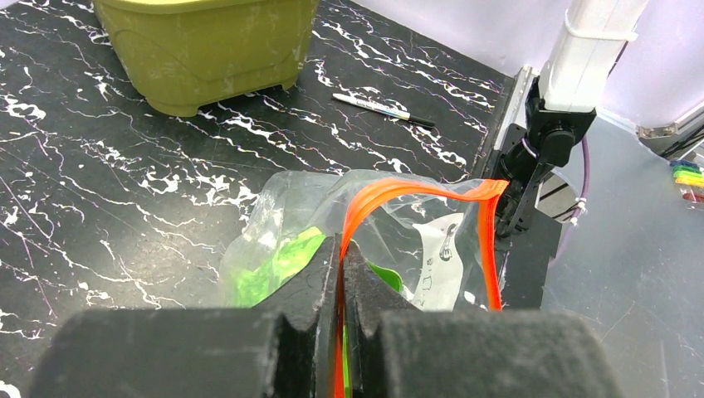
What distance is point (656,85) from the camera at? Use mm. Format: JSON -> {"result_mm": 626}
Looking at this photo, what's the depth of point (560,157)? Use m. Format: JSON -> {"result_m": 0.444}
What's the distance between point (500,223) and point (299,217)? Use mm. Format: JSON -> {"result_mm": 267}
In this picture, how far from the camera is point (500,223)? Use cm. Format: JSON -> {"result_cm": 47.9}
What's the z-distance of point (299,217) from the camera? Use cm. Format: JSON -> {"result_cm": 42.5}
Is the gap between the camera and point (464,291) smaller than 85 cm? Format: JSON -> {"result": true}
